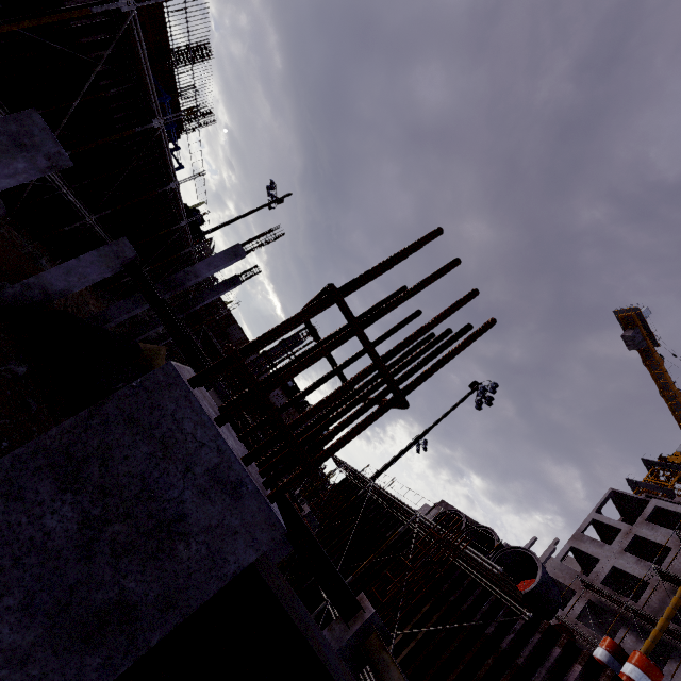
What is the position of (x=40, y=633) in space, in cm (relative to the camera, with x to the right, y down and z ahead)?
(-71, 70, 81)

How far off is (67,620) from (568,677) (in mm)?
10799

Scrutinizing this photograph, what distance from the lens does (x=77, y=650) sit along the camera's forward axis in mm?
825

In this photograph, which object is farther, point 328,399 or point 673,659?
point 673,659

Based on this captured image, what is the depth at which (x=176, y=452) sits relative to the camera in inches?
36.9

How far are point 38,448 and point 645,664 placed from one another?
11.9 metres

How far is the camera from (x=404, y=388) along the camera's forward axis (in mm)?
1258

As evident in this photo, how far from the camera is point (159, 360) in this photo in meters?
15.7

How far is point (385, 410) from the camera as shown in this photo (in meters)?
1.22

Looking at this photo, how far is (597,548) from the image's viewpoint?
109ft

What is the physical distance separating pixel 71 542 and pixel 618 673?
40.2ft

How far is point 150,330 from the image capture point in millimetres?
18891

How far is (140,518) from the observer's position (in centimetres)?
90

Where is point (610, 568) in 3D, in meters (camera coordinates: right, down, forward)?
(24.63, 20.84, 31.09)

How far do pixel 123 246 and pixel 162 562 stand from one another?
37.0 feet

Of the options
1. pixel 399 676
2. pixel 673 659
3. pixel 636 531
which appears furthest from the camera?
pixel 636 531

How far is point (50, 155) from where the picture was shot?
5457mm

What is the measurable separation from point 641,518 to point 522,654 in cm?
3705

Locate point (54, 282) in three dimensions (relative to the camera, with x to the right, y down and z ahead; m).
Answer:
(-7.81, -1.58, 9.30)

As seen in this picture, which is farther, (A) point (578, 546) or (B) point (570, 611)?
(A) point (578, 546)

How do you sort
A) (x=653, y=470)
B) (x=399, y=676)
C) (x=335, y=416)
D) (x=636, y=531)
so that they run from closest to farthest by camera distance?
(x=335, y=416), (x=399, y=676), (x=636, y=531), (x=653, y=470)

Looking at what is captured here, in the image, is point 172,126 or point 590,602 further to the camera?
point 590,602

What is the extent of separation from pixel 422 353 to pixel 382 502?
695 inches
